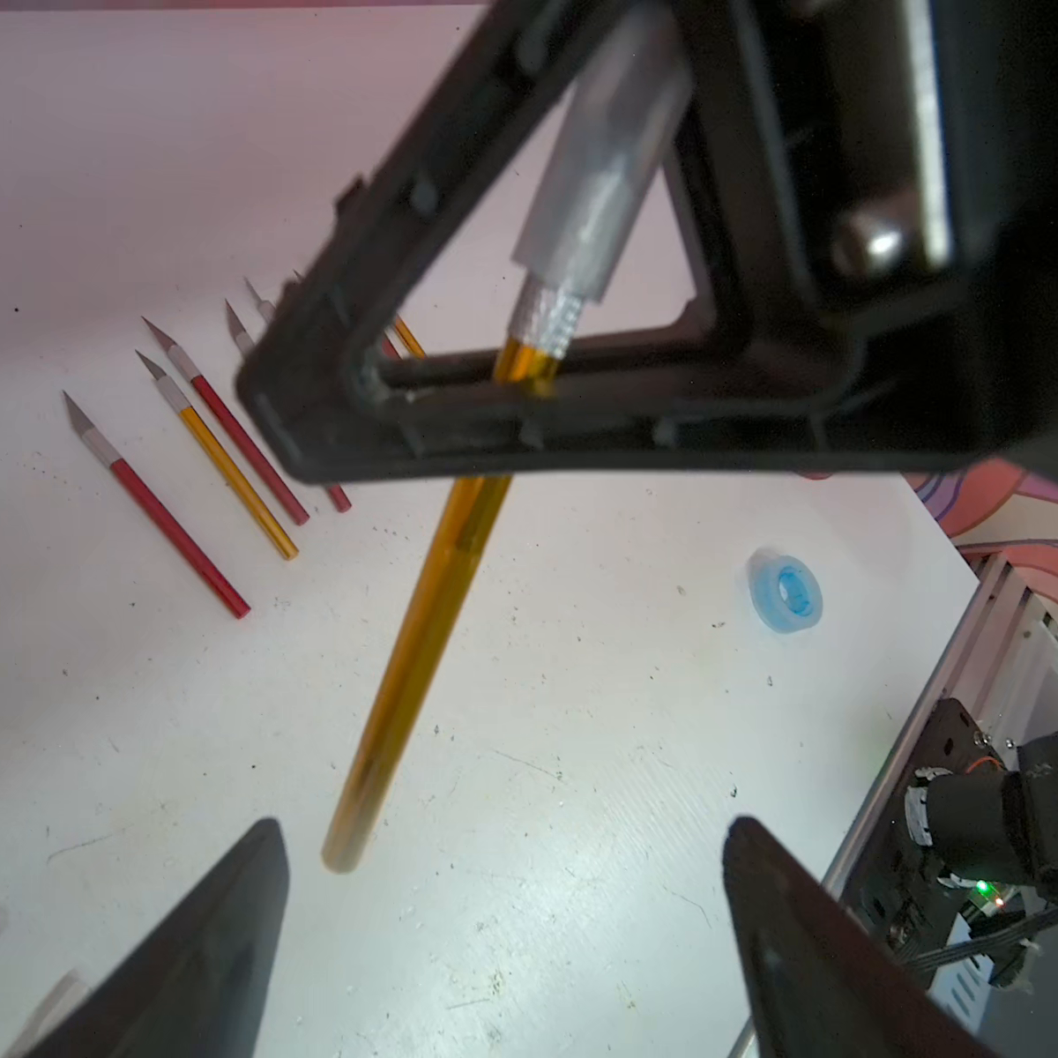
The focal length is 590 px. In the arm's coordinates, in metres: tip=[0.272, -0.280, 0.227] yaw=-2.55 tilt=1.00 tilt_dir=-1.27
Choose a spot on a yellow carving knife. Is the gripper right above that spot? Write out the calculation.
Yellow carving knife: pixel (435, 595)
Spot straight below the gripper: (313, 844)
Error right in the image ≈ -0.017 m, after correcting for the viewing angle (in raw pixels, the point is right of the landing spot)
Error up in the image ≈ 0.036 m
Image right, in the arm's axes = (cos(yaw), sin(yaw)) = (cos(-2.55), sin(-2.55)) = (-0.830, -0.558)
Image up, in the arm's axes = (-sin(yaw), cos(yaw)) = (0.558, -0.830)
Move = error right × image right + error up × image up = -0.017 × (-0.830, -0.558) + 0.036 × (0.558, -0.830) = (0.034, -0.020) m
Target = tip + move = (0.272, -0.280) + (0.034, -0.020) = (0.306, -0.300) m
Length of the move = √(0.034² + (-0.020)²) = 0.039 m
Lined up (within 0.02 m)? 0.039 ≥ 0.02, so no
